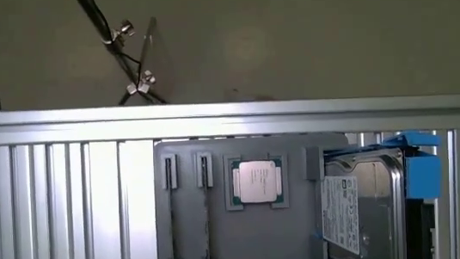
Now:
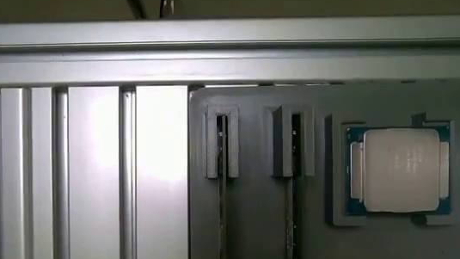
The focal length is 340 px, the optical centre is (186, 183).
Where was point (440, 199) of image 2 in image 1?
[277, 195]
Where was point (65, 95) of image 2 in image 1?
[87, 146]
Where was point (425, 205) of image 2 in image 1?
[270, 198]
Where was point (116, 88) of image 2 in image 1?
[114, 142]
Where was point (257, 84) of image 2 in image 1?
[188, 139]
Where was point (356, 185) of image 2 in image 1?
[236, 190]
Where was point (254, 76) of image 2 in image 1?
[187, 134]
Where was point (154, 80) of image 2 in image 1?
[134, 138]
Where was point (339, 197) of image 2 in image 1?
[228, 196]
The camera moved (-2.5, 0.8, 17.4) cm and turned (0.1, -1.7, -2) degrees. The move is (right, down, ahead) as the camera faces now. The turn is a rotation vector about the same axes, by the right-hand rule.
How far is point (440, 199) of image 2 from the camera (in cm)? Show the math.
Match in image 1: (277, 195)
Lens distortion: small
Without the rotation = (277, 195) rotated by (-0.1, 1.7, 2) degrees = (287, 199)
Disparity in x = 287 − 440 = -153 px
Pixels from centre = 287 − 186 = 101 px
Depth = (focal length × move right − pixels from centre × move ahead) ÷ disparity = (340 × (-2.5) − 101 × 17.4) ÷ (-153) = (-850 − 1757.4) ÷ (-153) = -2607.4 ÷ (-153) = 17.0 cm
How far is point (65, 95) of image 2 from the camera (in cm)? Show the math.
Match in image 1: (87, 146)
Lens distortion: small
Without the rotation = (87, 146) rotated by (-0.1, 1.7, 2) degrees = (99, 144)
Disparity in y = 144 − 95 = 49 px
Pixels from centre = 144 − 183 = -39 px
Depth = (focal length × move down − pixels from centre × move ahead) ÷ disparity = (340 × 0.8 − (-39) × 17.4) ÷ 49 = (272 − (-678.6)) ÷ 49 = 950.6 ÷ 49 = 19.4 cm
